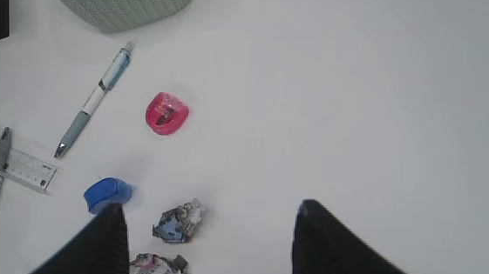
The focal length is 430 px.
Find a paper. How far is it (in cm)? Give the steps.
Pixel: (178, 223)
Edges: (154, 236), (201, 215)
Size in the image = sqrt((201 - 154)^2 + (236 - 215)^2) = 51 px
Real size ≈ 4.9 cm
Distance = focal length * real size / size in the image = 430 * 4.9 / 51 = 41.3 cm
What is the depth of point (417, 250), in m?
0.351
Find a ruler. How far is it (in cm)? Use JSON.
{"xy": [27, 170], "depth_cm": 45.4}
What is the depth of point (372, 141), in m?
0.390
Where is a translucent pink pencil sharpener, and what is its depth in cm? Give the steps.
Pixel: (166, 112)
Edges: (154, 131), (176, 98)
Size in the image = sqrt((176 - 154)^2 + (131 - 98)^2) = 40 px
Real size ≈ 4.1 cm
Distance = focal length * real size / size in the image = 430 * 4.1 / 40 = 44.1 cm
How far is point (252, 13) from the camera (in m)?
0.469
